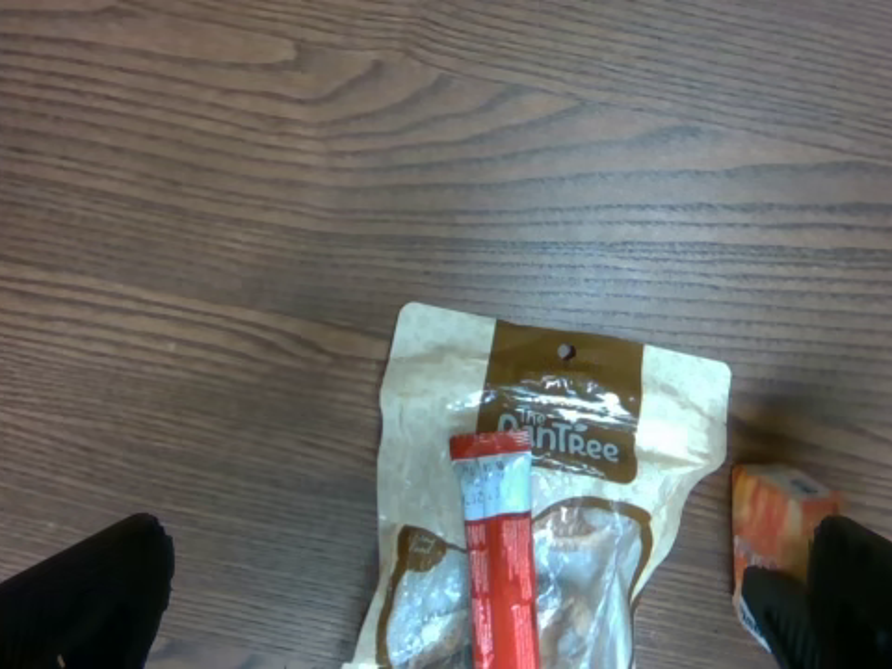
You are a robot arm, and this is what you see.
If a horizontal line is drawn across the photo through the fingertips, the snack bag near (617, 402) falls above it.
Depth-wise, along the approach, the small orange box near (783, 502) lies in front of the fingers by 11.6 cm.
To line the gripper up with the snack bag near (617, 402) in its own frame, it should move 6.0 cm right and 7.1 cm down.
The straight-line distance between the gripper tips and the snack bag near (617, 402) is 18.0 cm.
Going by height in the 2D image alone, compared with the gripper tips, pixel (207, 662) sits lower.
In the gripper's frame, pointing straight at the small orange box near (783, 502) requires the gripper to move down.
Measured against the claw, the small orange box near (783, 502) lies right.
